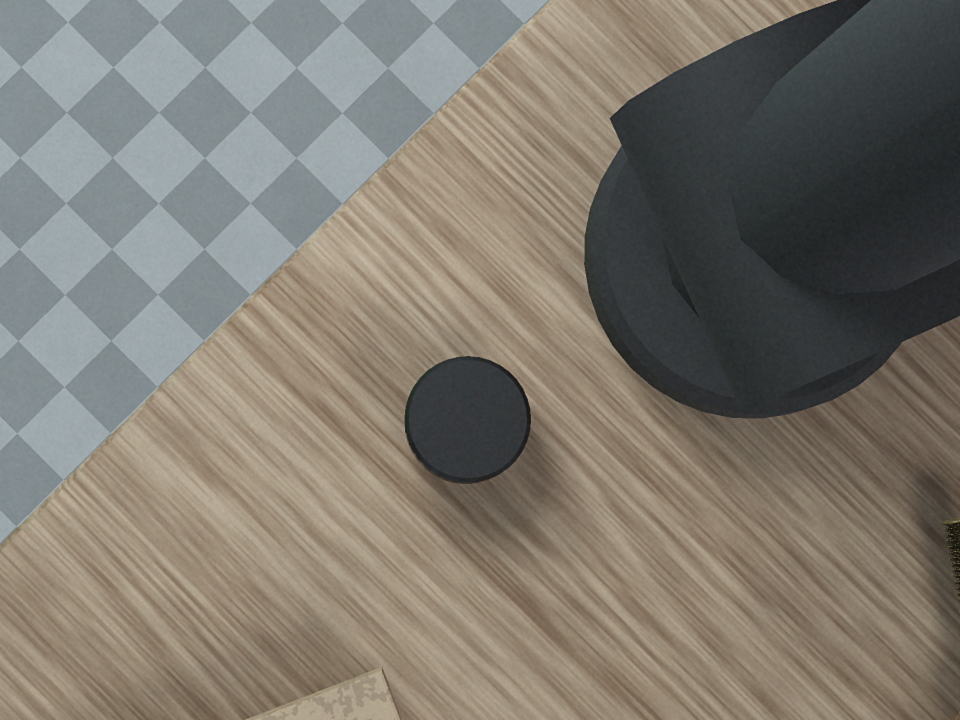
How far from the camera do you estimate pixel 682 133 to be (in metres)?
0.60

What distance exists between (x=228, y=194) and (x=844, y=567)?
70.0 cm

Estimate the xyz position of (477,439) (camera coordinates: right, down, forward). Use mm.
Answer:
(-1, 25, 709)

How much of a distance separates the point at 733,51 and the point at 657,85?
0.02 meters

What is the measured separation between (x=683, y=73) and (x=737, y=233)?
0.04 meters

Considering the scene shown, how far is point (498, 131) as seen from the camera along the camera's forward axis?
2.434ft

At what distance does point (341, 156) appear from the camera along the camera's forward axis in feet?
4.46

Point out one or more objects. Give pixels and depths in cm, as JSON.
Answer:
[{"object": "cylinder", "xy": [467, 420], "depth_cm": 70.9}]

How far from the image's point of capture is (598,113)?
0.74 meters

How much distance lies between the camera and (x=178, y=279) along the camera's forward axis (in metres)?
1.35

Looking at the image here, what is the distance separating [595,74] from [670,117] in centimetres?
15.0

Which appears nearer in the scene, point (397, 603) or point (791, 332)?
point (791, 332)

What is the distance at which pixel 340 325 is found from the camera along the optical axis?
73.5cm

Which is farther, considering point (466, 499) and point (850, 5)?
point (466, 499)

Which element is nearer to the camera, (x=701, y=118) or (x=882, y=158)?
(x=882, y=158)

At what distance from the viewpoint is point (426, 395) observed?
70.9 centimetres

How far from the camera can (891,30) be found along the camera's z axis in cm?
47.0

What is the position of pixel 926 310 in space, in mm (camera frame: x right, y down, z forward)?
(117, -13, 582)
